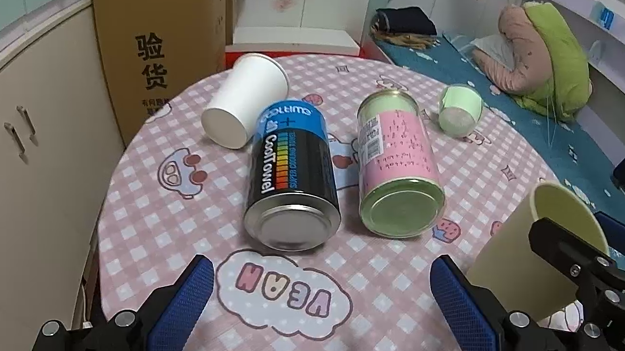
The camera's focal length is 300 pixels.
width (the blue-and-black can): 0.058m
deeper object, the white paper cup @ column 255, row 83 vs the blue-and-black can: the white paper cup
